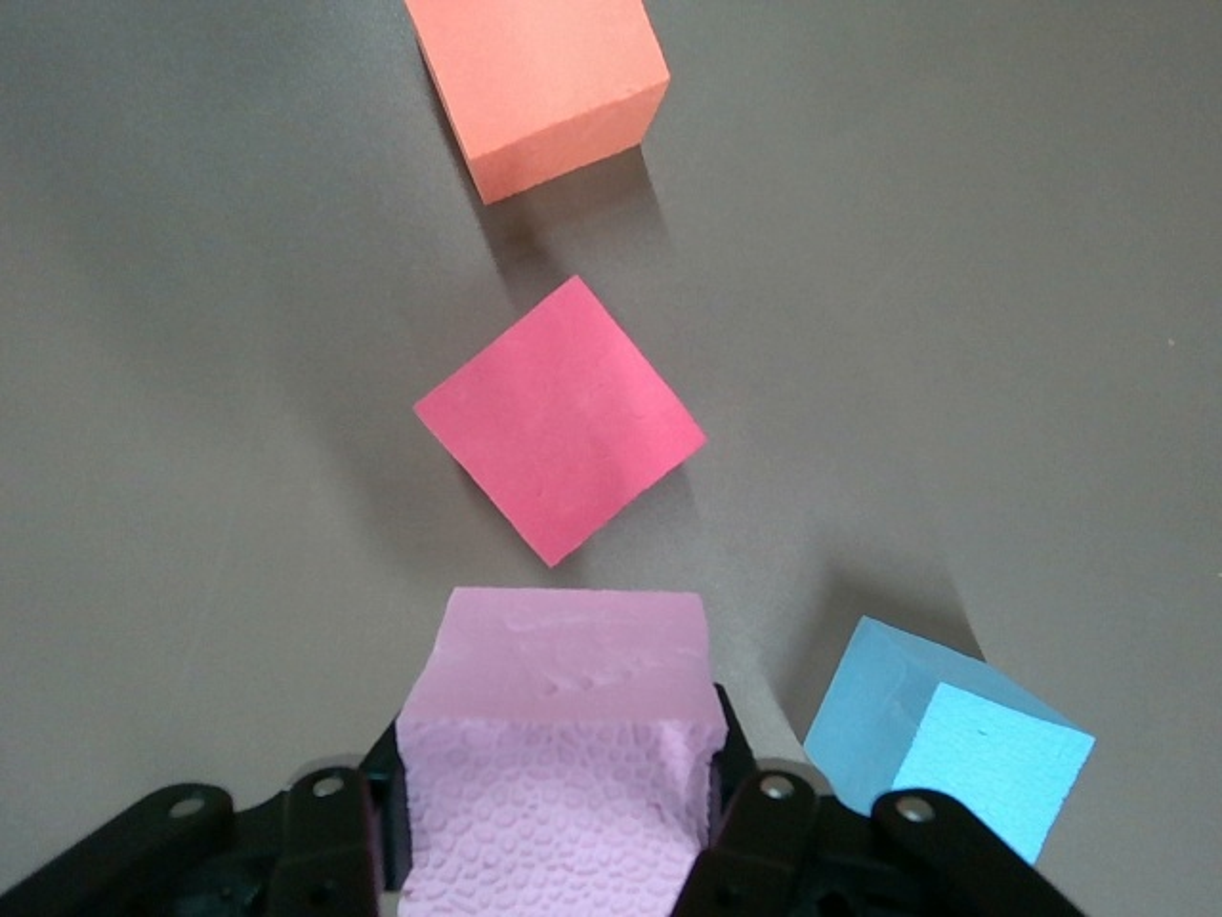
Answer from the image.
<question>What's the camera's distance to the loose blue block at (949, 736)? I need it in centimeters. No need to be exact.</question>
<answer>About 23 centimeters.</answer>
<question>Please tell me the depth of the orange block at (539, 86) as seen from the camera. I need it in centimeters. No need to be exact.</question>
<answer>Depth: 20 centimeters.</answer>
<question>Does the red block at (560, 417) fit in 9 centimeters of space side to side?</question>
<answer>Yes.</answer>
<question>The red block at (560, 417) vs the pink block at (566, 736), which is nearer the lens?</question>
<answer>It's the pink block.</answer>
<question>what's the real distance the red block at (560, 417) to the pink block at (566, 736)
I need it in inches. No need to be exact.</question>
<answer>It's about 4 inches.</answer>
